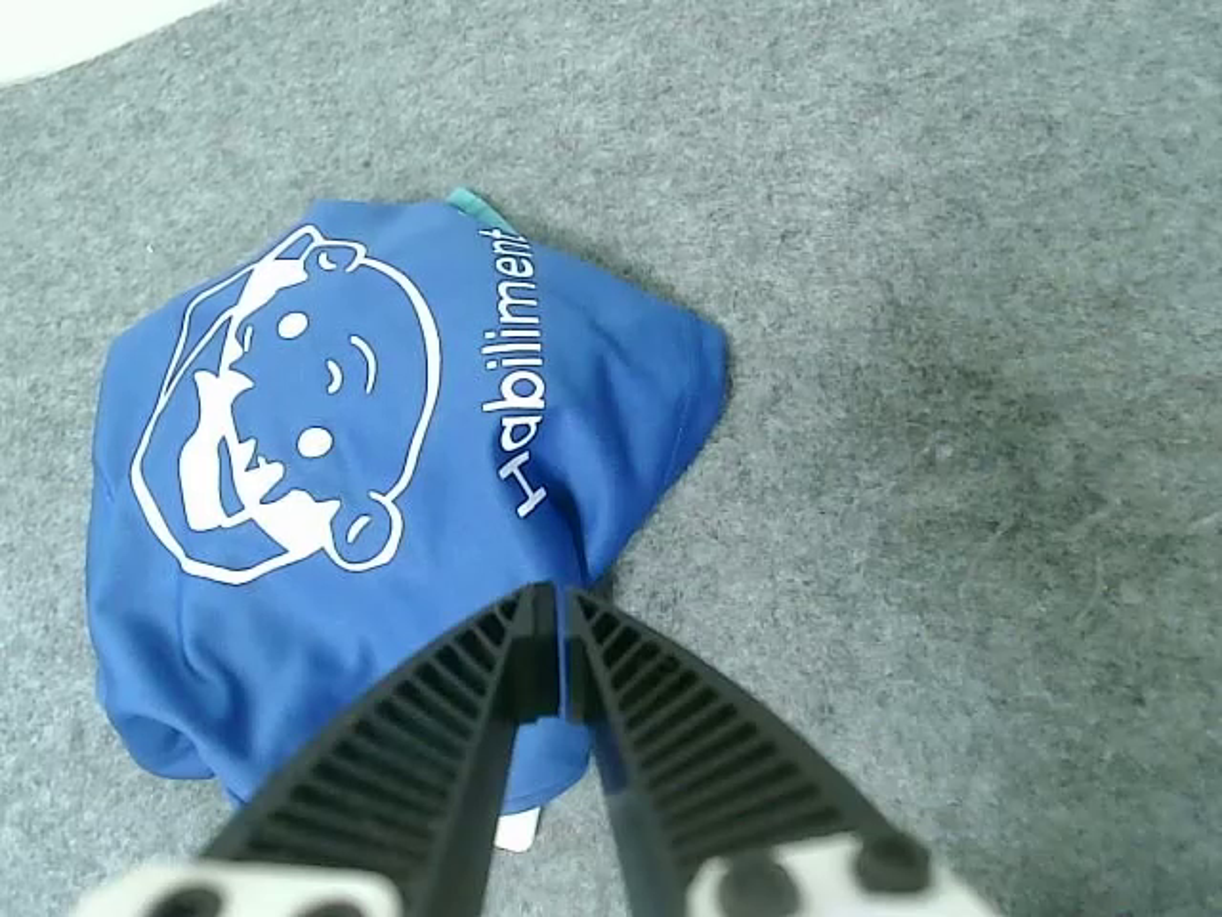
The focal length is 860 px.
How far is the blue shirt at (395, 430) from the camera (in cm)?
30.3
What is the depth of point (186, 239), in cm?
41.5
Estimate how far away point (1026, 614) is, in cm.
28.3
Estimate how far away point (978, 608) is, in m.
0.29
